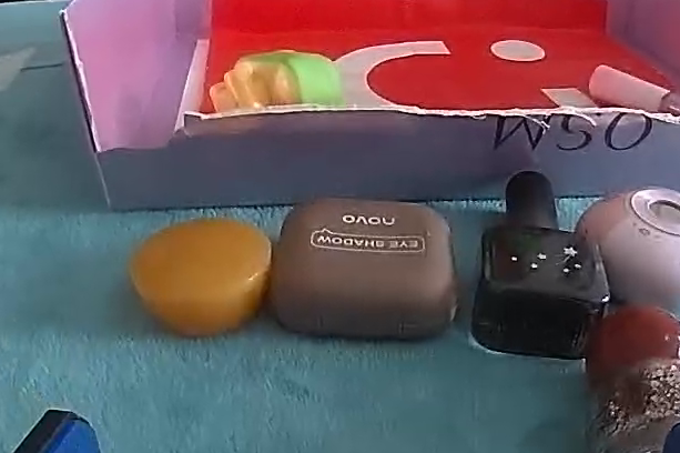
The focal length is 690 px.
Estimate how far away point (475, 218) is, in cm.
22.7
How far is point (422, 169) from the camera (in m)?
0.220
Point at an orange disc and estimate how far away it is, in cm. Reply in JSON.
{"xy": [200, 274], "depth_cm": 16.7}
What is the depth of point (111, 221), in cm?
21.2
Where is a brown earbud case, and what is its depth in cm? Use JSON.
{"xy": [354, 264], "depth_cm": 17.1}
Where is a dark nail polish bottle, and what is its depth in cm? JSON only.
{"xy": [545, 290], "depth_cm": 16.3}
